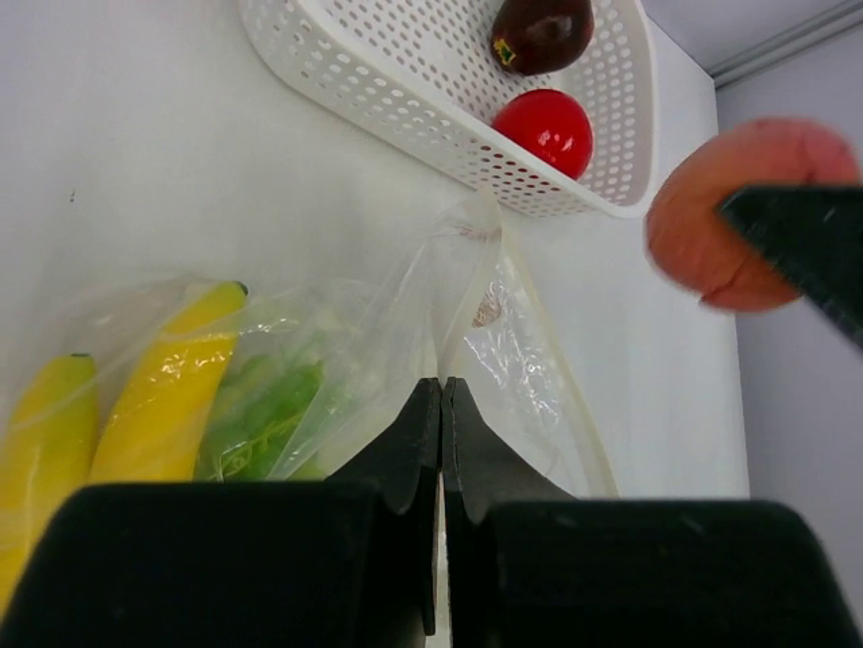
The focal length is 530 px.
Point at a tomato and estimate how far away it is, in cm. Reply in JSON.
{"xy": [546, 122], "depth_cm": 38.1}
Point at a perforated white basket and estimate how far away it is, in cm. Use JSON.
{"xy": [411, 87], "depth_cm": 27.7}
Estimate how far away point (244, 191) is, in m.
0.299
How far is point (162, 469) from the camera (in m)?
0.219
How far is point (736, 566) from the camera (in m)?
0.031
